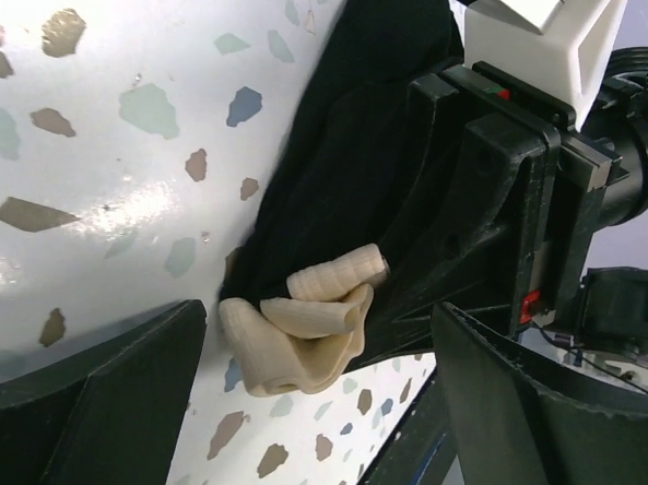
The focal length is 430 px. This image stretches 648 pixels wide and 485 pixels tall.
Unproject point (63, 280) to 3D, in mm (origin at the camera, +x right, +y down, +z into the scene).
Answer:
(-71, 10, 119)

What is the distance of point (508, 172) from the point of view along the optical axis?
0.118m

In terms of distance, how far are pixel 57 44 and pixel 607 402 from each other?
0.469 feet

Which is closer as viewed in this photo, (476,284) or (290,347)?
(290,347)

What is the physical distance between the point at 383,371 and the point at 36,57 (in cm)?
23.7

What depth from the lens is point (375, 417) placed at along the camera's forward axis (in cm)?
27.3

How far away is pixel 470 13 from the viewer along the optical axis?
142mm

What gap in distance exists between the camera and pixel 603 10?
0.347 feet

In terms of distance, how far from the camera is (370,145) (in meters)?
0.194

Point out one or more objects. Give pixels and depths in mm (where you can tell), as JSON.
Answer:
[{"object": "curled beige band", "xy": [302, 336]}, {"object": "black fabric", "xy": [333, 161], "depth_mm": 184}]

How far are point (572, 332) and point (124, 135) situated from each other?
448 mm

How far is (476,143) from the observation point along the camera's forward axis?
0.412 ft

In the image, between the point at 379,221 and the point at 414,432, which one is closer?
the point at 379,221

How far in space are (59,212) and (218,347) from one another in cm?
7.5

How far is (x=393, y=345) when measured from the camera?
0.185 meters

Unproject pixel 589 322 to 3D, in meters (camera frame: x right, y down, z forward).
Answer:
(0.261, 0.079, 0.406)

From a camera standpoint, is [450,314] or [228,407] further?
[228,407]

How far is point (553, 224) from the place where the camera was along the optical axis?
146mm
